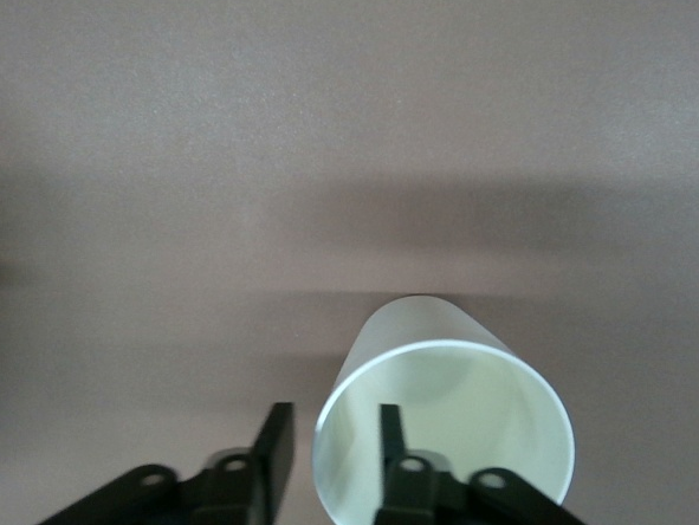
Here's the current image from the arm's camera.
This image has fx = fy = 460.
I want the one farther from the camera, the cup @ <455, 388> or the spot at <161, 522>.
Answer: cup @ <455, 388>
300mm — is the spot at <651, 416> closer than that to the camera?
Answer: yep
what depth is the spot at <422, 199> at
Use millimetres. Just the number.
Answer: 197
